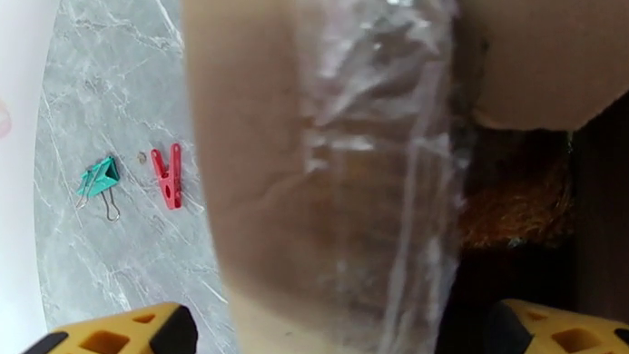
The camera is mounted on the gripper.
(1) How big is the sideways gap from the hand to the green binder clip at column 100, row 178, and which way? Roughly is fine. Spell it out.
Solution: Twenty-four centimetres to the left.
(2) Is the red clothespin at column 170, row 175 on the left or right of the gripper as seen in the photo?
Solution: Left.
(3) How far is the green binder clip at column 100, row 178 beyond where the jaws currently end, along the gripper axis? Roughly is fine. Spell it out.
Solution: Twenty centimetres.
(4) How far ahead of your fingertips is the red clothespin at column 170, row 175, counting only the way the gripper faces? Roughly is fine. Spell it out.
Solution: Twenty centimetres.
